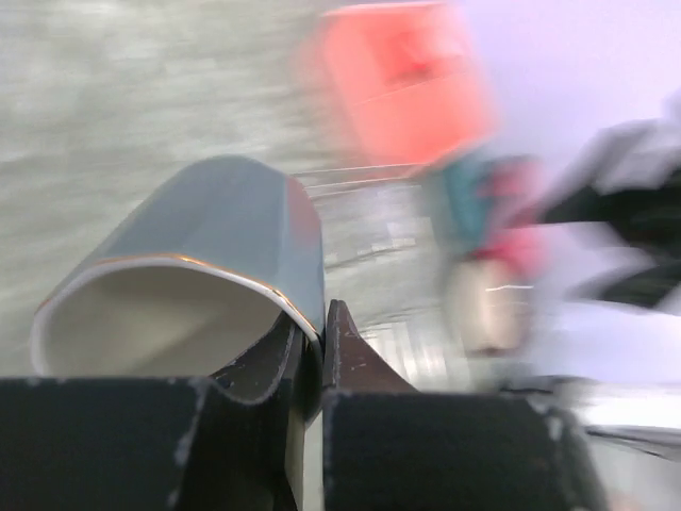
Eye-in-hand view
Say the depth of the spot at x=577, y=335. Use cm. 93.8 cm
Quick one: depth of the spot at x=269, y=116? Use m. 0.541 m
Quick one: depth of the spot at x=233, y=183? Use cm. 15.2 cm
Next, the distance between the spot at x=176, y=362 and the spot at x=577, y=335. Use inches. 39.2 in
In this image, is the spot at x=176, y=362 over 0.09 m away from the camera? Yes
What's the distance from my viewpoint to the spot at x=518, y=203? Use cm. 90.8 cm
